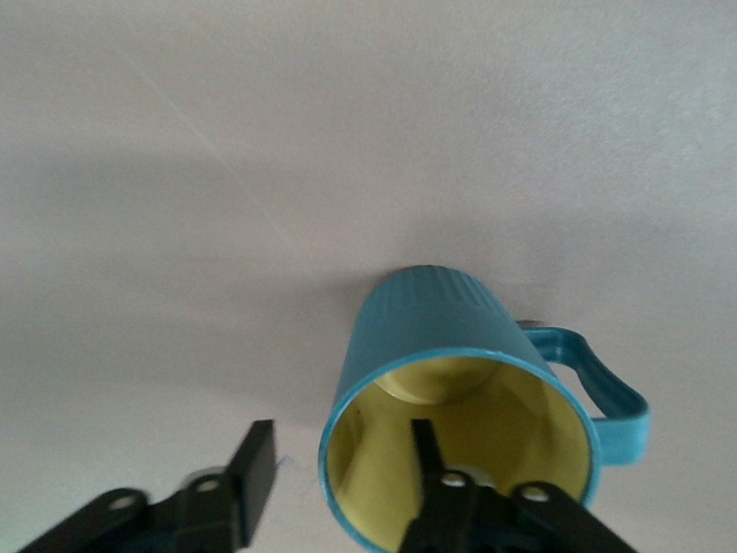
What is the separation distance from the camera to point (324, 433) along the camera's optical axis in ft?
0.434

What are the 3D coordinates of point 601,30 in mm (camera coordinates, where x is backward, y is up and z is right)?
(-181, 102, 95)

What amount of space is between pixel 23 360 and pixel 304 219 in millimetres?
177

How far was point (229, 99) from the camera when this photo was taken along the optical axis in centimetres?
19.7

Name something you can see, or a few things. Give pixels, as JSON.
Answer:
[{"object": "cup", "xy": [461, 380]}]

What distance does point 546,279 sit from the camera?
213 millimetres

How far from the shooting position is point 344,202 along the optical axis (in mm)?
207

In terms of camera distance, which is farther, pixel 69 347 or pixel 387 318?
pixel 69 347

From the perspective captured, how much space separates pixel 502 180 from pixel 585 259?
55 mm

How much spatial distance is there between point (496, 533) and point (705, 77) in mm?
198

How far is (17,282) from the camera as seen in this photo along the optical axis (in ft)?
0.748

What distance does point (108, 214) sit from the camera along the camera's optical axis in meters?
0.215

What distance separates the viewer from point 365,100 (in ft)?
0.636

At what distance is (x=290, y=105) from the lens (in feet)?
0.644

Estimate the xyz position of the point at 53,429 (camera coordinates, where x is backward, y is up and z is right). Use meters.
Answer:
(-0.254, -0.087, -0.183)

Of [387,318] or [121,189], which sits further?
[121,189]

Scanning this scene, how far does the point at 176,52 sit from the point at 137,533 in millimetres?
184

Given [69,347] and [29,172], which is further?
[69,347]
